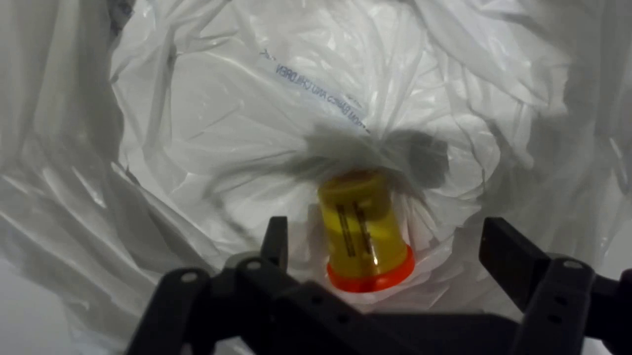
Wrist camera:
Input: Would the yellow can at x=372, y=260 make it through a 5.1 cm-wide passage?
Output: yep
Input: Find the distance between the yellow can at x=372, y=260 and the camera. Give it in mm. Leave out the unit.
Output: 195
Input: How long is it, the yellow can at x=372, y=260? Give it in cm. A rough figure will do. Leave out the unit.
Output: 7
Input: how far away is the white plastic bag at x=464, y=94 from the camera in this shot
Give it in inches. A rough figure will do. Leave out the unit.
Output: 7
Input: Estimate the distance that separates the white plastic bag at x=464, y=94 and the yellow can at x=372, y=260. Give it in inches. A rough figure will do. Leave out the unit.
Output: 4
